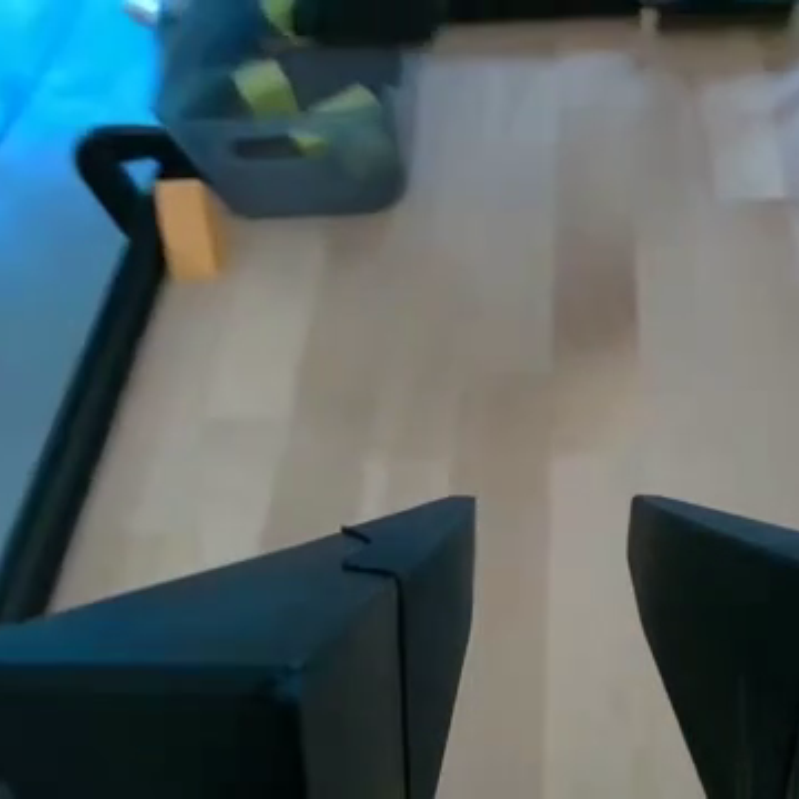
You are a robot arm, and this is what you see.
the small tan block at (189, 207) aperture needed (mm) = 38
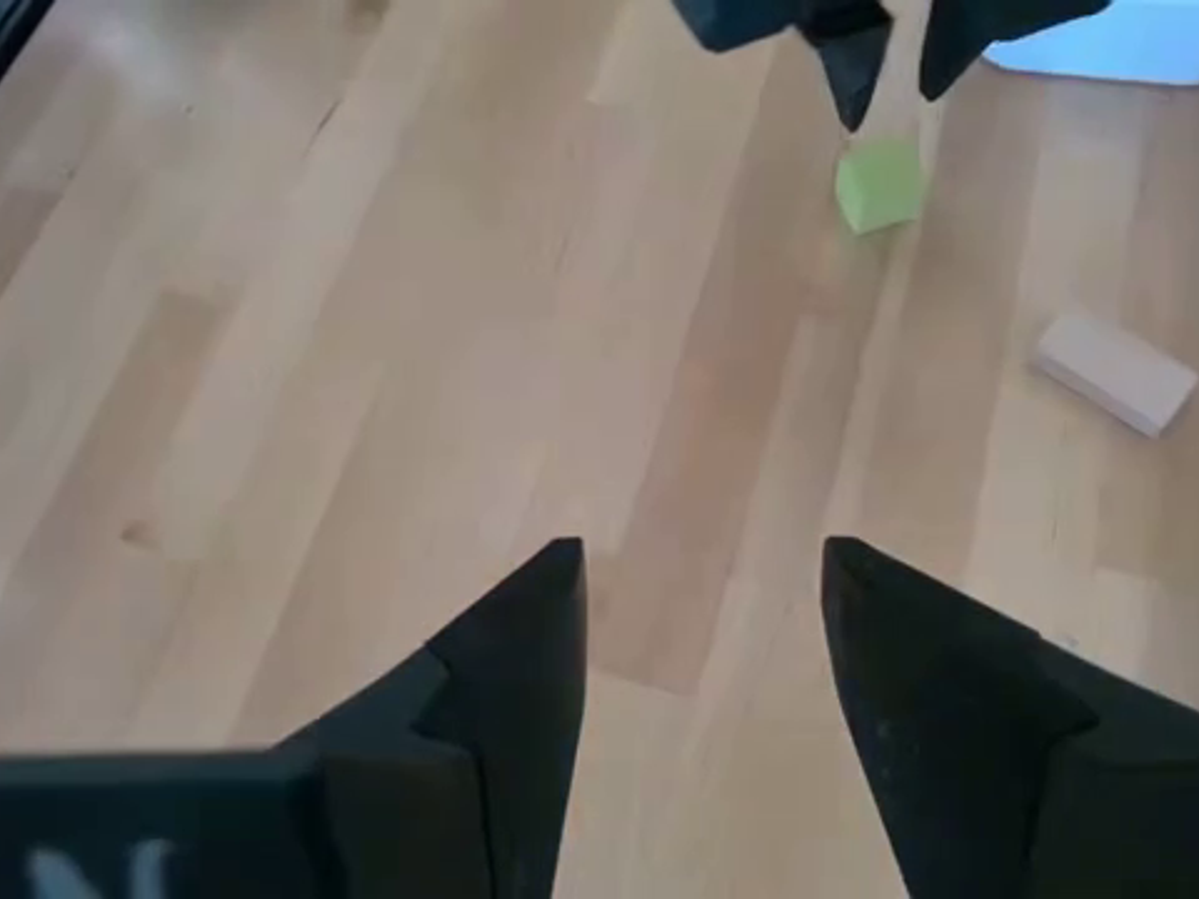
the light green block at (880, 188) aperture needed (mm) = 42
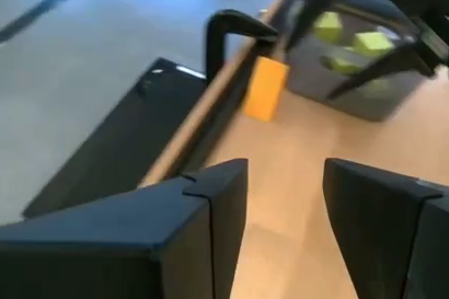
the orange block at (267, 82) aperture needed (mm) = 33
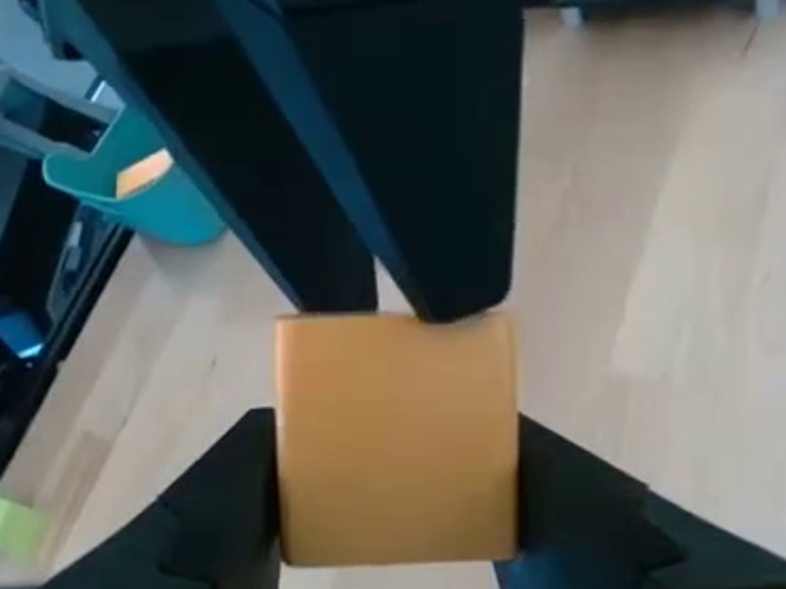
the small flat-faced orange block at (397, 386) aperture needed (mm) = 30
